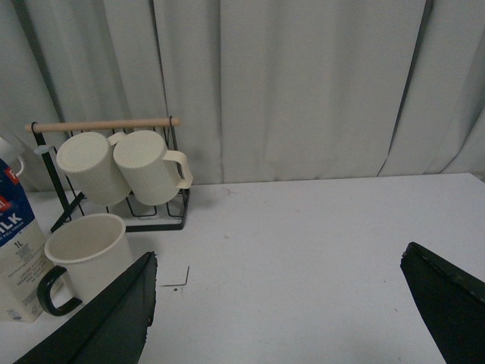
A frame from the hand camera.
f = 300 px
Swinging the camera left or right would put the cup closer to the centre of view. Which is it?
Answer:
Left.
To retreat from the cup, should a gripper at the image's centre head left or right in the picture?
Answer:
Right.
